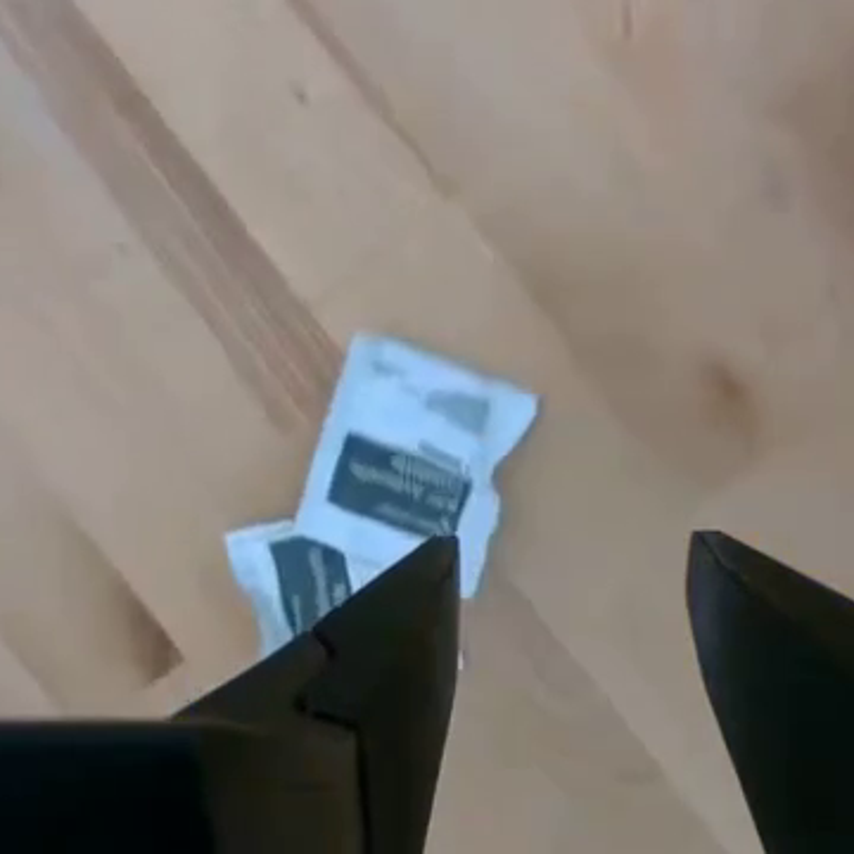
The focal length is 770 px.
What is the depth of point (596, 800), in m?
0.207
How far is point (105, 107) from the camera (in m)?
0.198
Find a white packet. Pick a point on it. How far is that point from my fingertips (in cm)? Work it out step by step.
Where the fingertips would meet: pixel (573, 560), depth ≈ 10.9 cm
White packet: pixel (428, 418), depth ≈ 19.5 cm
Forward = object depth - fingertip depth = 19.5 - 10.9 = 8.6 cm
Right of the fingertips ≈ -2.8 cm
Down from the fingertips ≈ -2.1 cm
Total distance = √(forward² + right² + down²) = √(8.6² + (-2.8)² + (-2.1)²) = 9.3 cm
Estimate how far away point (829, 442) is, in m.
0.182
